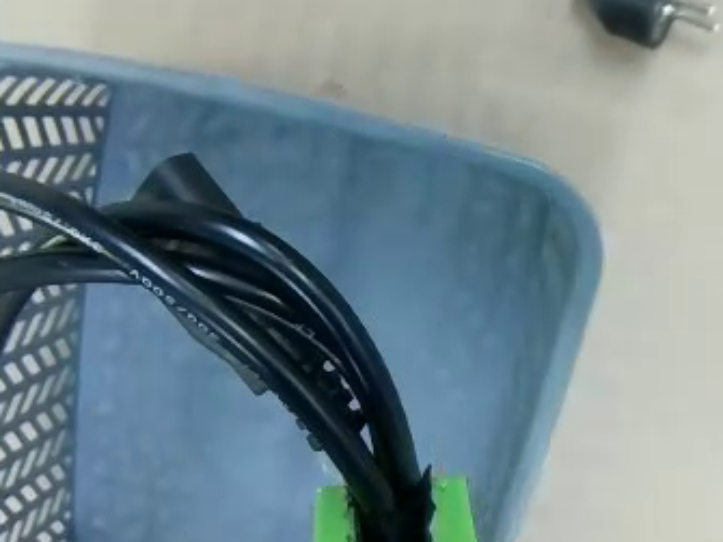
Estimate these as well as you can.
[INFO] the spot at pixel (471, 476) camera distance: 335 mm
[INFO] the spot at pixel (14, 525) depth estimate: 349 mm
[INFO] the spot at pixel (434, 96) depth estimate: 308 mm
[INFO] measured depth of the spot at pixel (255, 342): 127 mm
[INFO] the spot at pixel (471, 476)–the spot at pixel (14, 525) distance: 226 mm
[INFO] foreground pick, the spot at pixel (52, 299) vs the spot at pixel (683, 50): The spot at pixel (683, 50)
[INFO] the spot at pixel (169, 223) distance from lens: 130 mm
